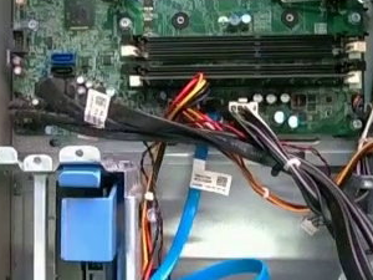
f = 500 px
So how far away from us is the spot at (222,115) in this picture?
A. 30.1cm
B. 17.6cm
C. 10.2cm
A
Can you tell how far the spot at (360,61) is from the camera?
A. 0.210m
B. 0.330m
B
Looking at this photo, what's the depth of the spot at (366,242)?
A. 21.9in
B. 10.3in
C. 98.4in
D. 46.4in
B
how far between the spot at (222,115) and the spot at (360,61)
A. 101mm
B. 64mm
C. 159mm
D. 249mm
A
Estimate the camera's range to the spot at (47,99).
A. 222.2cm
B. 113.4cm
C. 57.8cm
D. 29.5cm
D
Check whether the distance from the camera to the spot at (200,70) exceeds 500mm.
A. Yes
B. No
B
